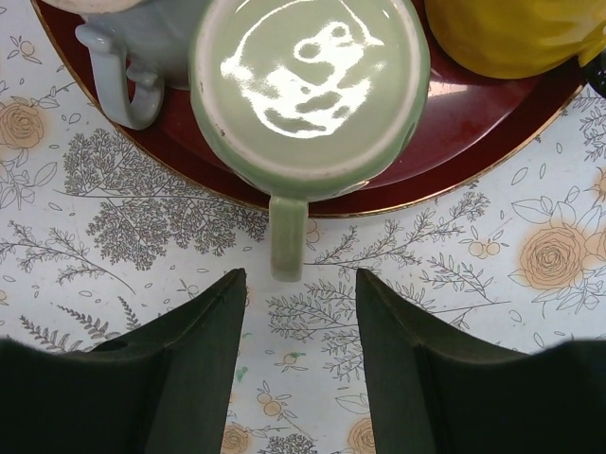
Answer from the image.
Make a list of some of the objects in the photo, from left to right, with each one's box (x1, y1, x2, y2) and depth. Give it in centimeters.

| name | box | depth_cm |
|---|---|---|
| dark red tray | [34, 0, 582, 217] | 20.5 |
| gray mug | [44, 0, 211, 130] | 14.9 |
| light green mug | [190, 0, 430, 282] | 11.7 |
| yellow cup | [425, 0, 606, 79] | 15.5 |

